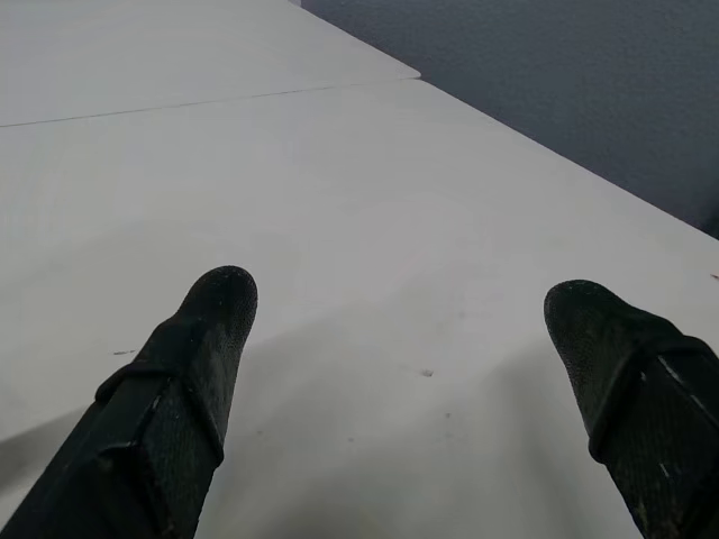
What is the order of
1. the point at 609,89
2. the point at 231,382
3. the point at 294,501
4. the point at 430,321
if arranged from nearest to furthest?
the point at 231,382
the point at 294,501
the point at 430,321
the point at 609,89

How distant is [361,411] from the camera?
0.13m

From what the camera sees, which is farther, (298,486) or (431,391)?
(431,391)

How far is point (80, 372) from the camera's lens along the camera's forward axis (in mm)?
132

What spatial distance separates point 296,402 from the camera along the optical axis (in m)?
0.13

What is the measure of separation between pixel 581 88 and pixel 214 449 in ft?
1.78

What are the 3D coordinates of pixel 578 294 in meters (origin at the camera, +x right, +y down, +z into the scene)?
(0.048, 0.004, 0.094)

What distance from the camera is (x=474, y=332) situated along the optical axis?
16.3cm

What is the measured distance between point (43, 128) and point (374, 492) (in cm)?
27.2

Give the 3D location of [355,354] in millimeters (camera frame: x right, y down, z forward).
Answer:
(1, 27, 150)

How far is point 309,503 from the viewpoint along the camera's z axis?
11.2 cm

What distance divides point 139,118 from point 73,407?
0.22 meters

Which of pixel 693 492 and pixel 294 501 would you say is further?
pixel 294 501

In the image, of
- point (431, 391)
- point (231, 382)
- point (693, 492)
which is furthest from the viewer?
point (431, 391)

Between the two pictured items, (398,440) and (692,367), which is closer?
(692,367)

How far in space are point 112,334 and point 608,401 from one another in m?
0.14

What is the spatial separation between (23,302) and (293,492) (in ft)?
0.38

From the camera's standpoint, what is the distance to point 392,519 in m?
0.11

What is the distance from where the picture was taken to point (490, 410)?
0.453 feet

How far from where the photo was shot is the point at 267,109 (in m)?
0.32

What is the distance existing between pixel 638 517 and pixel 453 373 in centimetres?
7.9

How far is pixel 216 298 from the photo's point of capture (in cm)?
8.7

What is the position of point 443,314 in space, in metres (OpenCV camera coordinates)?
(0.034, 0.016, 0.169)
